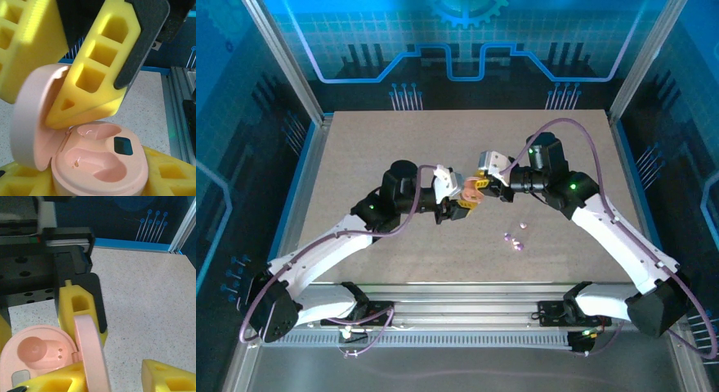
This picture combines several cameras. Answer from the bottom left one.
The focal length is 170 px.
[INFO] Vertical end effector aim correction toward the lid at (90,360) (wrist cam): up
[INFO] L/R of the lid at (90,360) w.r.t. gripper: left
